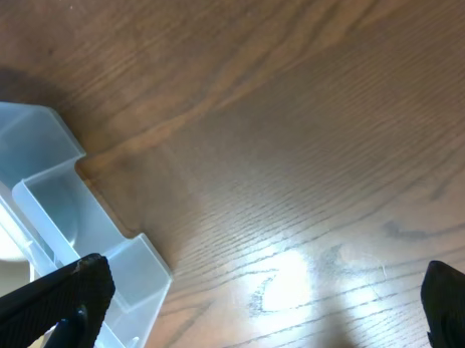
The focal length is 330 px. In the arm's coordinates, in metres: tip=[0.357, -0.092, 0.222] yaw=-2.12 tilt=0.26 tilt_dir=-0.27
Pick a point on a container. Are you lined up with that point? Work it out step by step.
Container: pixel (14, 151)
Spot straight below the gripper: (281, 158)
Offset right in the image ≈ -0.226 m
Offset up in the image ≈ 0.013 m
Image right, in the arm's axes = (cos(yaw), sin(yaw)) = (cos(-2.12), sin(-2.12)) = (-0.522, -0.853)
Image up, in the arm's axes = (-sin(yaw), cos(yaw)) = (0.853, -0.522)
Move = offset right * image right + offset up * image up = -0.226 * (-0.522, -0.853) + 0.013 * (0.853, -0.522) = (0.129, 0.186) m
Target = tip + move = (0.357, -0.092) + (0.129, 0.186) = (0.486, 0.094) m
Length of the move = sqrt(0.129^2 + 0.186^2) = 0.226 m
Lined up (within 0.02 m)? 0.226 >= 0.02, so no
